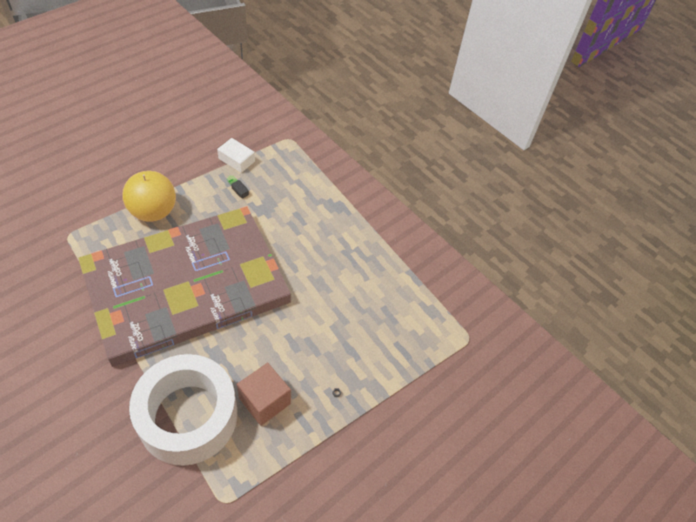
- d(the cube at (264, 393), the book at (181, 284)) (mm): 198
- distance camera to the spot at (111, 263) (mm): 827
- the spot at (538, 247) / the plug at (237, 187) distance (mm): 1318
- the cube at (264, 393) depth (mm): 716
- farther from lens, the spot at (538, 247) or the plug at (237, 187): spot at (538, 247)
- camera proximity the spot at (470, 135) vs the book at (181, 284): book at (181, 284)
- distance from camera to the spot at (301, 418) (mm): 748
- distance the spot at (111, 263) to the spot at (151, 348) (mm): 136
